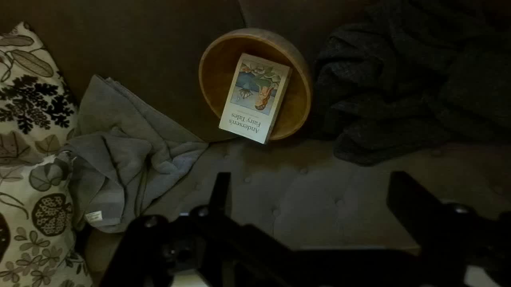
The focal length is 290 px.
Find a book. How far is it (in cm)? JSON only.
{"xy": [260, 83], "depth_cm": 70.2}
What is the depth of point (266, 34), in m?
0.59
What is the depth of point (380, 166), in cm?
70.4
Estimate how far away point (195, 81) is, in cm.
81.8
